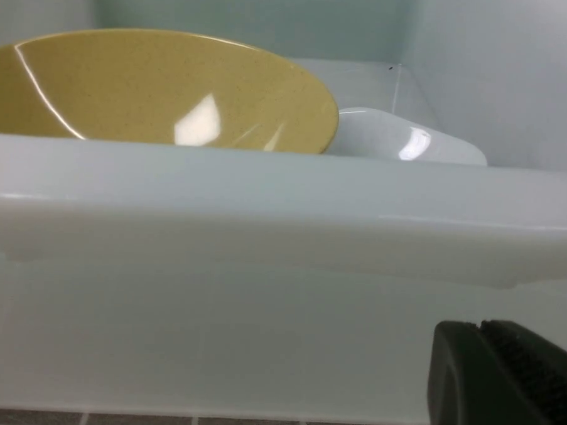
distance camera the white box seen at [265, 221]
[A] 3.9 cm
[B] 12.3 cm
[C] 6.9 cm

B

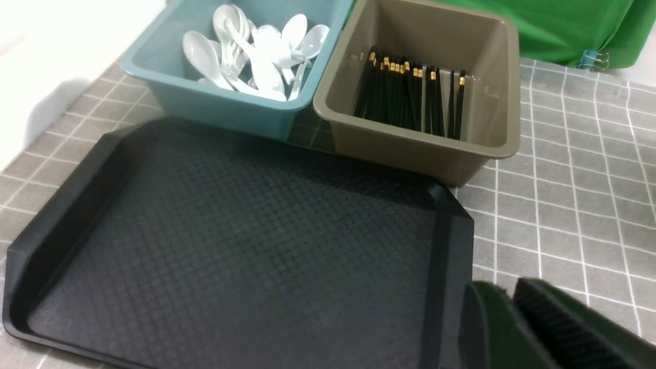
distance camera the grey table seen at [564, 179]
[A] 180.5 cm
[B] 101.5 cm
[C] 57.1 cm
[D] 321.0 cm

C

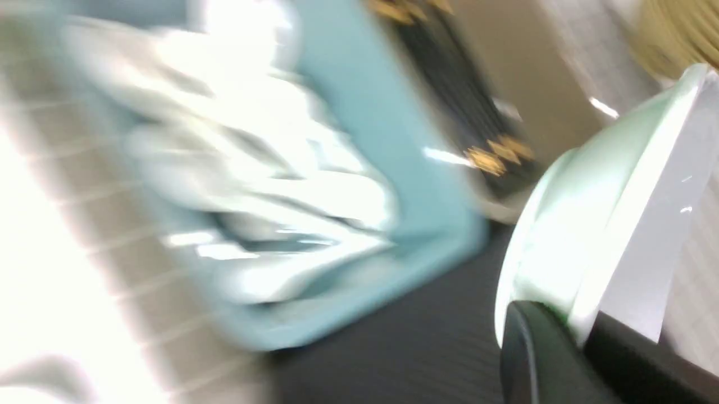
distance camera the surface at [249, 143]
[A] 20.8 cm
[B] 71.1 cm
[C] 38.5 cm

C

